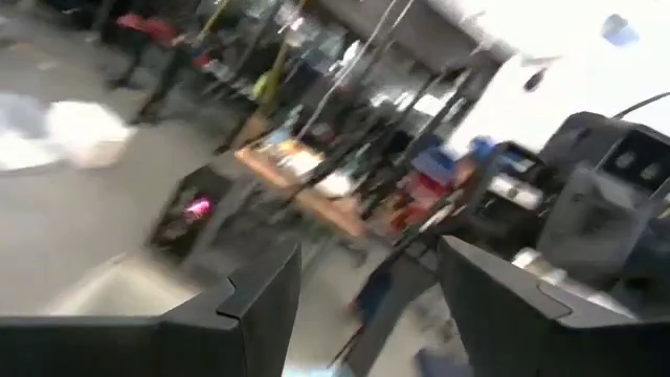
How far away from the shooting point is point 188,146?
3264 mm

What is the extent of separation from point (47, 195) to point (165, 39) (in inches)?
87.35

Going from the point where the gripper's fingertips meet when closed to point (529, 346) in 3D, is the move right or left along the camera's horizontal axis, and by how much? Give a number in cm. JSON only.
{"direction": "right", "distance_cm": 2.5}

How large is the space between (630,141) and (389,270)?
400 mm

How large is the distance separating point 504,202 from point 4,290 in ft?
5.785

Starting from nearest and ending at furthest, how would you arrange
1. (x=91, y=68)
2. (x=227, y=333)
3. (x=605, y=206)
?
(x=227, y=333)
(x=605, y=206)
(x=91, y=68)

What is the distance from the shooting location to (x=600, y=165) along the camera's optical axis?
23.7 centimetres

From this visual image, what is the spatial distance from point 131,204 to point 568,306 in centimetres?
242.6

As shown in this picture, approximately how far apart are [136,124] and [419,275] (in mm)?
3171

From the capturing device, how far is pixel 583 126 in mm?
275

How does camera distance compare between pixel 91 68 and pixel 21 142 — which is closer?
pixel 21 142

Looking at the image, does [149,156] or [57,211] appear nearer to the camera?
[57,211]

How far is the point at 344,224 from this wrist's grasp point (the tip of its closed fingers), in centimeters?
158.7

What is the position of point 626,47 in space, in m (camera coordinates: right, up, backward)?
(1.912, 0.956, -2.225)

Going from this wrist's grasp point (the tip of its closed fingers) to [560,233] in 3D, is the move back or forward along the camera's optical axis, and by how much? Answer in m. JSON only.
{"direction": "forward", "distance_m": 0.086}

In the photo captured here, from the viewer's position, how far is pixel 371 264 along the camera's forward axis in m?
3.585

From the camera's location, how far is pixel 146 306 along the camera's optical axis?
0.405 metres

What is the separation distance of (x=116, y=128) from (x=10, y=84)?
828 mm

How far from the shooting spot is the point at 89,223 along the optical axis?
1.771 metres

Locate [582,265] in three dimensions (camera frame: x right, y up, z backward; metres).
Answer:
(0.135, -0.041, -0.186)

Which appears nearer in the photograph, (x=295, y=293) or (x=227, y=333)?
(x=227, y=333)

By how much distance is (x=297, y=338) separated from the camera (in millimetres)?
2099

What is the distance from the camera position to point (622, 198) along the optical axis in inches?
7.27

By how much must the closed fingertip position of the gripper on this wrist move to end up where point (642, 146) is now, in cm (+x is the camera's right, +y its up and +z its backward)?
(19.4, 5.0, -11.6)

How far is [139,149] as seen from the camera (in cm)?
269.4

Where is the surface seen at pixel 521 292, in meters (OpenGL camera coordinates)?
(0.037, -0.020, -0.067)

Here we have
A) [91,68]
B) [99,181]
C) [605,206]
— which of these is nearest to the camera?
[605,206]
